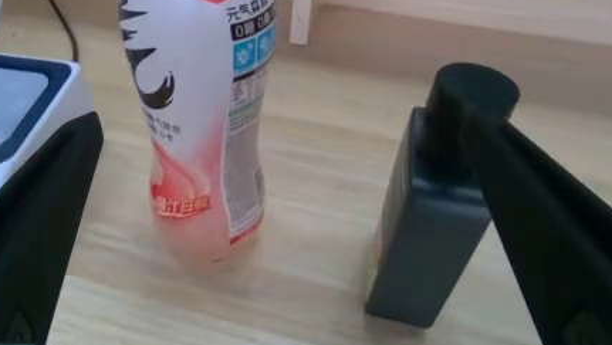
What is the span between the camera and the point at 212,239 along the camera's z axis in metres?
0.25

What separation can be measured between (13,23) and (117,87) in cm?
17.7

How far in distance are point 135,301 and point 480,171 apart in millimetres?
223

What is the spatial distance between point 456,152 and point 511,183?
0.09 m

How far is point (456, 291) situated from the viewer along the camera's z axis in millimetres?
295

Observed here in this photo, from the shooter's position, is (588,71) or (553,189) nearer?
(553,189)

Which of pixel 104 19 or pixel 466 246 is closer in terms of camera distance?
pixel 466 246

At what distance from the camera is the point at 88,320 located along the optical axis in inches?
10.31

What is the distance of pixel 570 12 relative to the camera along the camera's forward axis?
0.49 metres

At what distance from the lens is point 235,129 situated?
0.21 m

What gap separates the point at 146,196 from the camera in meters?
0.32

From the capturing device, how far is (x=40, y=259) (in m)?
0.08

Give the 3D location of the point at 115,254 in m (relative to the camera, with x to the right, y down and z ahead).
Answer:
(-0.123, 0.053, 0.291)

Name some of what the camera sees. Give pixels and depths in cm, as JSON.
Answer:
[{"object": "pink bottle", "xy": [196, 88], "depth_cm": 18.0}]

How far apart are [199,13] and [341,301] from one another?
0.630ft

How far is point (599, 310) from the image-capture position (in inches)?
3.21

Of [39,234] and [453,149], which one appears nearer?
[39,234]

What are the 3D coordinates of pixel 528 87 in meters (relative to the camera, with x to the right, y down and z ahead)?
(0.199, -0.078, 0.441)
